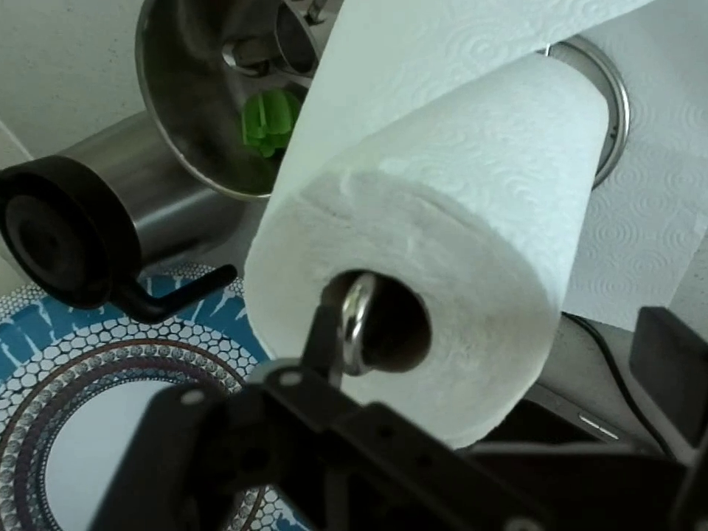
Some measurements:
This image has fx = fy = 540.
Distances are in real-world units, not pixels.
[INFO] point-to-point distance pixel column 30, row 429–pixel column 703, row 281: 24.1 inches
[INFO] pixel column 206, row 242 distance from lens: 21.7 inches
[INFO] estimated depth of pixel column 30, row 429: 21.1 inches
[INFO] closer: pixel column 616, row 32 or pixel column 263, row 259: Pixel column 263, row 259
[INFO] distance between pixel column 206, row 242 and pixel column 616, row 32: 15.8 inches
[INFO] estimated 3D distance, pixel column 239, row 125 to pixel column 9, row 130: 15.2 inches
